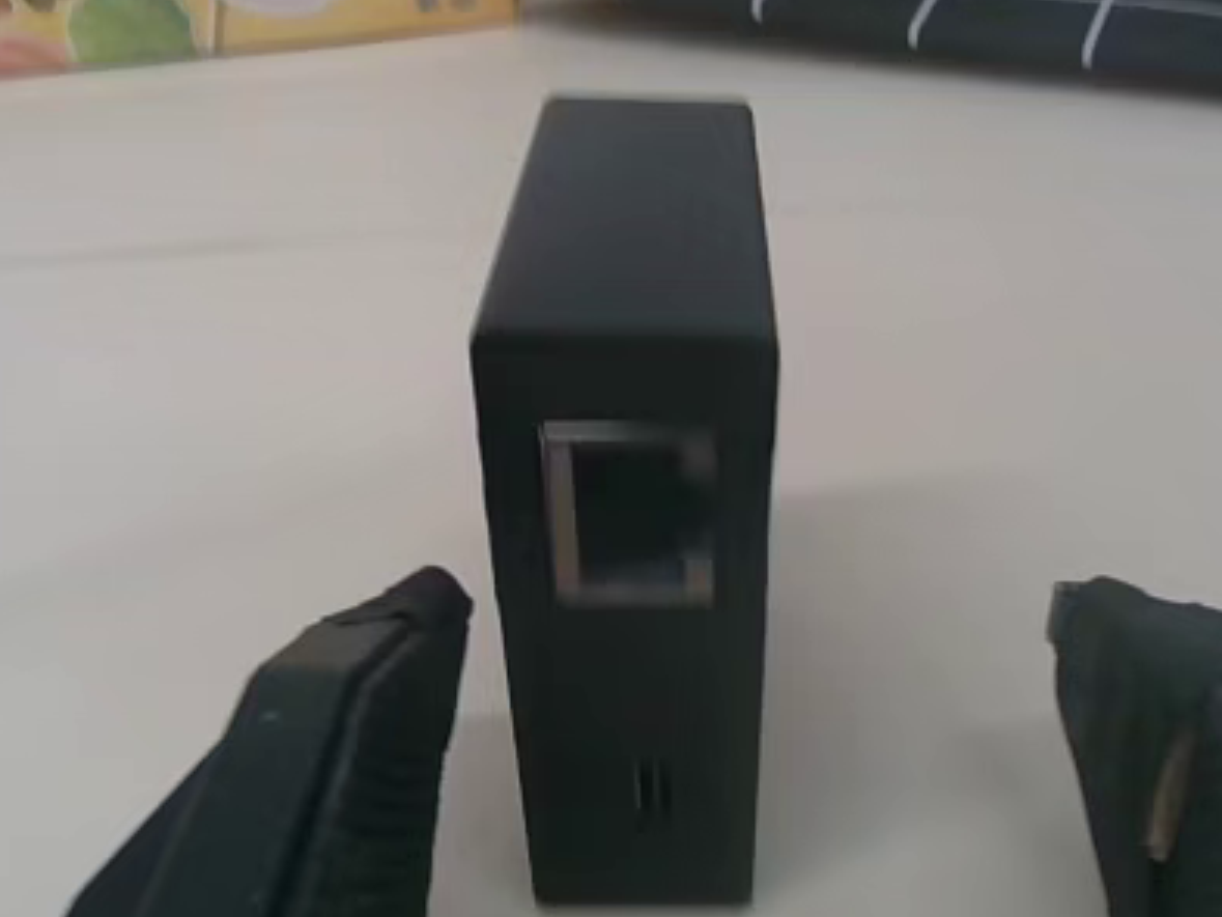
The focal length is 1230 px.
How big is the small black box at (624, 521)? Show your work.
Real size ≈ 7.2 cm
Opposite edges: (624, 104), (624, 903)
Size in pixels = 903 − 104 = 799 px
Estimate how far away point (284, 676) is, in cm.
8.2
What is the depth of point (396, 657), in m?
0.089
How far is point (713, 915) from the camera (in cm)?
10.3
